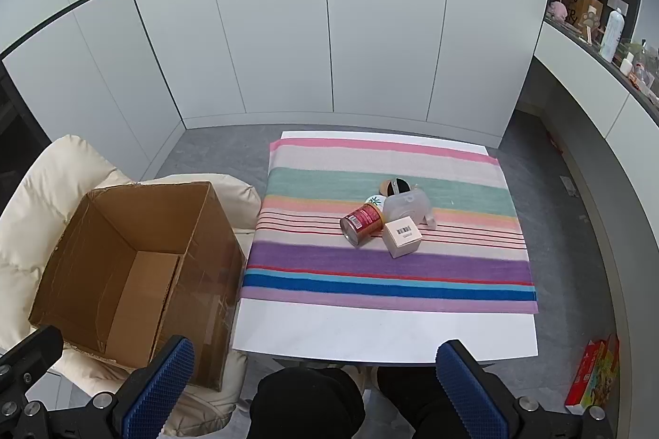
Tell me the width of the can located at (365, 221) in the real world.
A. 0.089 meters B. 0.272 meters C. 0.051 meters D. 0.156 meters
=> C
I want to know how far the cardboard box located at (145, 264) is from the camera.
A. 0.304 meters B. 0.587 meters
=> B
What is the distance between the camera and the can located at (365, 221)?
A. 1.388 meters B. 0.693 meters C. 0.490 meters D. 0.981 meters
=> C
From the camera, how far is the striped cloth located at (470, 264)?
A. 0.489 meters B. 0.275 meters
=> A
